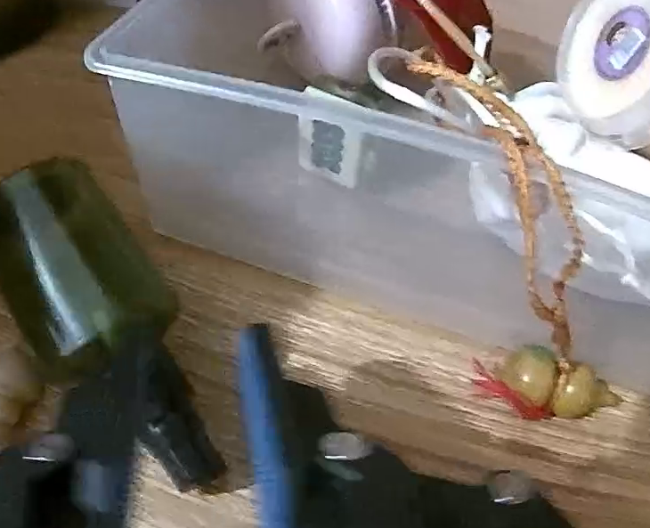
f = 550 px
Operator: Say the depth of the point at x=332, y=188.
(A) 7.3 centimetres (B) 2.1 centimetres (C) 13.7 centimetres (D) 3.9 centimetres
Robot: C
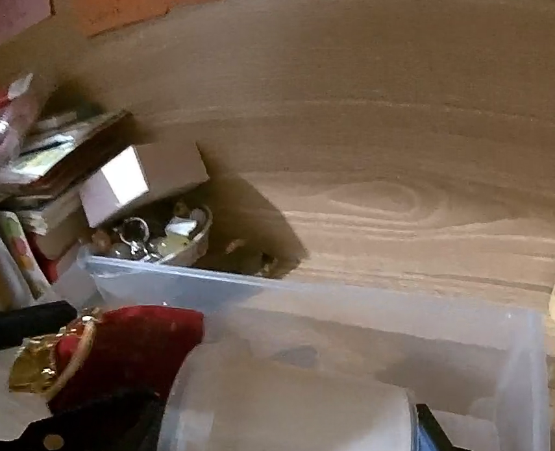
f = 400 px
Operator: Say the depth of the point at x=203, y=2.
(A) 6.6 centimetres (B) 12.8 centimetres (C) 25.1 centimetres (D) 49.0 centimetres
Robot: C
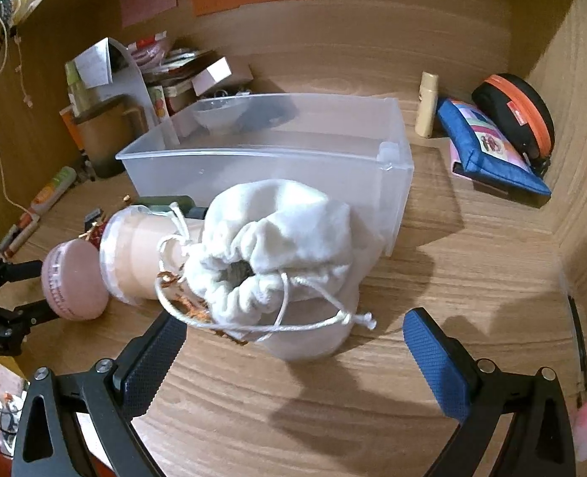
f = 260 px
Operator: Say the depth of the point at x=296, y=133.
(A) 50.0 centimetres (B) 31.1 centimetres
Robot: B
